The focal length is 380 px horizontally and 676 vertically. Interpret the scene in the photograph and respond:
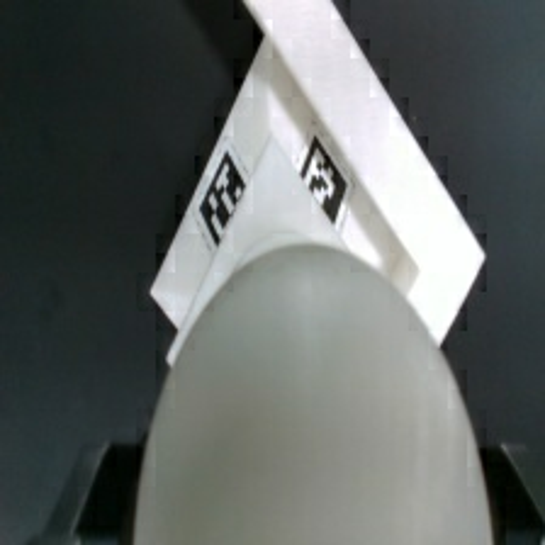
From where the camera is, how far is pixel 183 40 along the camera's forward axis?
7.10 inches

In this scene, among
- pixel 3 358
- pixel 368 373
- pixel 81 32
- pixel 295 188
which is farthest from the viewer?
pixel 3 358

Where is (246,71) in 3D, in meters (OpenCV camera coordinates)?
(-0.014, -0.053, 0.183)

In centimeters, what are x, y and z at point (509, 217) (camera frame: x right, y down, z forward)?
(11.8, -1.4, 19.5)

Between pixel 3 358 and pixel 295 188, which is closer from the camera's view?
pixel 295 188

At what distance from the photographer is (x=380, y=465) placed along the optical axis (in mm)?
64

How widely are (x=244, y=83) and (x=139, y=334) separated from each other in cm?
9.0

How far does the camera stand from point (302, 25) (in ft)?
0.49

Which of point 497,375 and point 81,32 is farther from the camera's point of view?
point 497,375

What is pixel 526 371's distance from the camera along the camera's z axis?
207 millimetres

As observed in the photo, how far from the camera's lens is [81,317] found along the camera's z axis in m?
0.20

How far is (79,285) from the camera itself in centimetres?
19.5

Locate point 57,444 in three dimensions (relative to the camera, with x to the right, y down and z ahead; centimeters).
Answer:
(-11.8, 5.3, 20.7)

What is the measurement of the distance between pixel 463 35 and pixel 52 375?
227 millimetres

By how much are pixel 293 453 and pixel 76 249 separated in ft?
0.55

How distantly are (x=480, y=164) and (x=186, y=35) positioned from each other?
147mm

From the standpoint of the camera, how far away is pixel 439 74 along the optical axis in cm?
18.5

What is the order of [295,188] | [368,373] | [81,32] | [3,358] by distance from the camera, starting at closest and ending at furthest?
1. [368,373]
2. [295,188]
3. [81,32]
4. [3,358]

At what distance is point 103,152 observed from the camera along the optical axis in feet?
0.61

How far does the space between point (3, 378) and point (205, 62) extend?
14.1 centimetres

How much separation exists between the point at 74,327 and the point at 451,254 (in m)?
0.18

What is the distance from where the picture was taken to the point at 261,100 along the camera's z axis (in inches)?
6.73
